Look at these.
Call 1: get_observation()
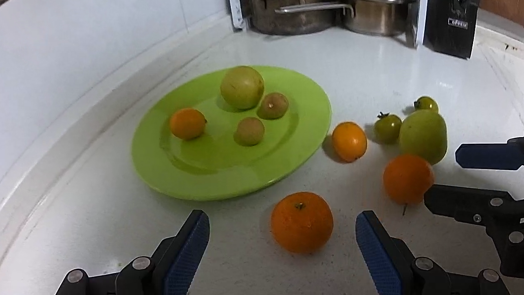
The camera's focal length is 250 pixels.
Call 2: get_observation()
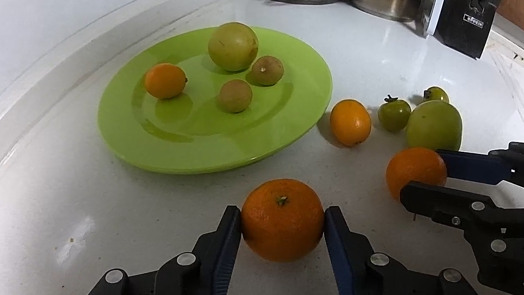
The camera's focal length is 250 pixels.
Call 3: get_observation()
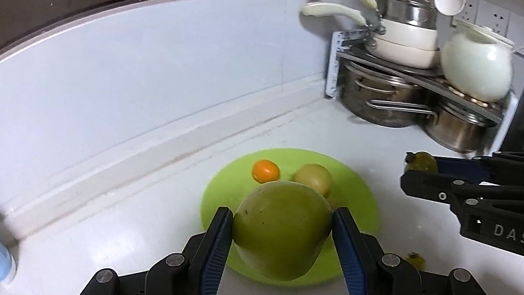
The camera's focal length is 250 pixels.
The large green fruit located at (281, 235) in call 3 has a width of 0.042 metres.
